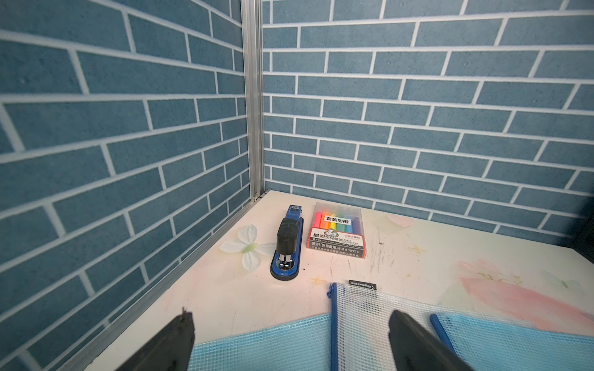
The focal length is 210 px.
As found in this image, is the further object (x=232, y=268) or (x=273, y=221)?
(x=273, y=221)

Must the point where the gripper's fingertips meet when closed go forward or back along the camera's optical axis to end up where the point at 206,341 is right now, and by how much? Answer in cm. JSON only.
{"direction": "forward", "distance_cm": 11.9}

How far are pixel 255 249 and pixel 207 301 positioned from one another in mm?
103

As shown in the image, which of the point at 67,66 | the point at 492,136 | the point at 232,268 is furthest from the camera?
the point at 492,136

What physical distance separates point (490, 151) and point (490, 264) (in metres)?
0.198

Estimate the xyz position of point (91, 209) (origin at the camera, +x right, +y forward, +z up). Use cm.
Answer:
(-21.6, 22.4, -1.4)

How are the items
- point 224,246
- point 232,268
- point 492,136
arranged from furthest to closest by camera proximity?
1. point 492,136
2. point 224,246
3. point 232,268

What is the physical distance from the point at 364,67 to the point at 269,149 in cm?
26.5

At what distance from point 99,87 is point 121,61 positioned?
0.038 metres

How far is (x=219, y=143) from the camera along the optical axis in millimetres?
407

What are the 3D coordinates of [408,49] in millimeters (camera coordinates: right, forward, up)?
(209, 370, 244)

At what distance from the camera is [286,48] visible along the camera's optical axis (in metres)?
0.433

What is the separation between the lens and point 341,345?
0.213m

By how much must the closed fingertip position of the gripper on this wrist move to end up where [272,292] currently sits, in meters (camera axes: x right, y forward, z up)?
(-0.025, 0.175, -0.068)

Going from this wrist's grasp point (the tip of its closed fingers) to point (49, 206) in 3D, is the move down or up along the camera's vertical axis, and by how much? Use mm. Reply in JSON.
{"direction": "up", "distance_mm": 41}

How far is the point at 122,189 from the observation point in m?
0.251

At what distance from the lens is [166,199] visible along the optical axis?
0.313m

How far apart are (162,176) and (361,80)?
0.391 m

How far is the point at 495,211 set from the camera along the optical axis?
0.428m

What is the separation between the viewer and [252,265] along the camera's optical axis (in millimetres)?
309

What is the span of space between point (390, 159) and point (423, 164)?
0.065m

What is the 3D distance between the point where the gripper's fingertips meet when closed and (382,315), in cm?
20.2

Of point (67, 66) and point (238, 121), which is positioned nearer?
point (67, 66)

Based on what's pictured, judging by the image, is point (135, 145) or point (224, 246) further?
point (224, 246)

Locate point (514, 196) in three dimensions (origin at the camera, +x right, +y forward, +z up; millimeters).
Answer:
(441, 409, -1)

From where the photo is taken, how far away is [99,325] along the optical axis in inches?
9.95

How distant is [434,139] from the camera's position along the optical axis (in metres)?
0.411
